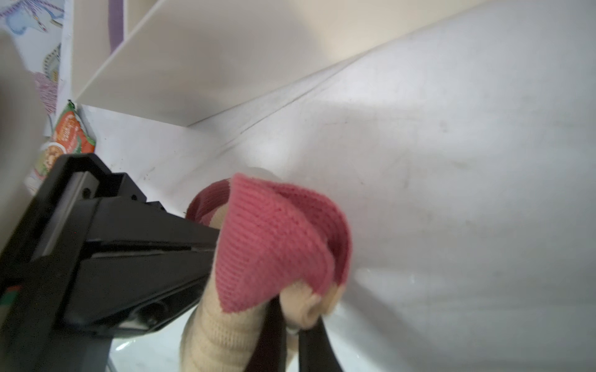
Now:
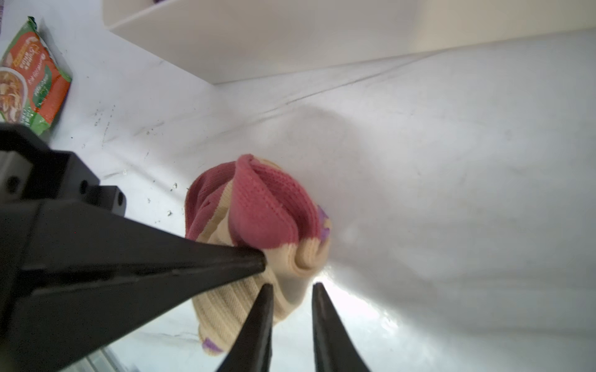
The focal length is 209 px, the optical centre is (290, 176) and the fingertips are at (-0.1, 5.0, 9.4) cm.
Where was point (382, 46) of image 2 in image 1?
[301, 63]
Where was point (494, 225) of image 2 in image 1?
[450, 233]
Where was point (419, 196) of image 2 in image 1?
[366, 208]
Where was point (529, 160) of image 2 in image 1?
[472, 151]
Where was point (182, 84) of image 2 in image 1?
[165, 131]
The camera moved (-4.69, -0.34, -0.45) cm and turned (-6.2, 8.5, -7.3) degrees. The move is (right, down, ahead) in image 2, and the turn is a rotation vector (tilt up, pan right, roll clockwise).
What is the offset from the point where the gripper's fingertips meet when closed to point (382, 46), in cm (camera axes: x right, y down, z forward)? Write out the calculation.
Same point in image 1: (301, 63)
Lens distortion: small
Without the rotation = (301, 63) rotated by (6.2, -8.5, 7.3) degrees = (286, 33)
Shift in x = 286 - 382 = -96 px
Pixels from centre = 286 - 290 = -4 px
Depth = (focal length * move right - pixels from centre * move ahead) / shift = (209 * (-4.69) - (-4) * (-0.45)) / (-96) = (-980.21 - 1.8) / (-96) = -982.01 / (-96) = 10.2 cm
Right of the camera ≈ 4.5 cm
Down from the camera ≈ -6.0 cm
Offset = (right, down, depth) - fingertips = (4.5, -6.0, 10.2) - (-0.1, 5.0, 9.4) = (4.6, -11.0, 0.8) cm
Would the fingertips close on that exact spot? no
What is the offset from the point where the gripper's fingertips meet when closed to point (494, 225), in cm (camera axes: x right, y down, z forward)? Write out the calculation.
Same point in image 1: (450, 233)
Lens distortion: small
Without the rotation = (450, 233) rotated by (6.2, -8.5, 7.3) degrees = (396, 221)
Shift in x = 396 - 494 = -98 px
Pixels from centre = 396 - 290 = 106 px
Depth = (focal length * move right - pixels from centre * move ahead) / shift = (209 * (-4.69) - 106 * (-0.45)) / (-98) = (-980.21 - (-47.7)) / (-98) = -932.51 / (-98) = 9.5 cm
Right of the camera = (x - centre x) * depth / focal length = (494 - 290) * 9.5 / 209 = 9.3 cm
Down from the camera = (y - centre y) * depth / focal length = (225 - 176) * 9.5 / 209 = 2.2 cm
Offset = (right, down, depth) - fingertips = (9.3, 2.2, 9.5) - (-0.1, 5.0, 9.4) = (9.4, -2.8, 0.1) cm
Would the fingertips close on that exact spot? no
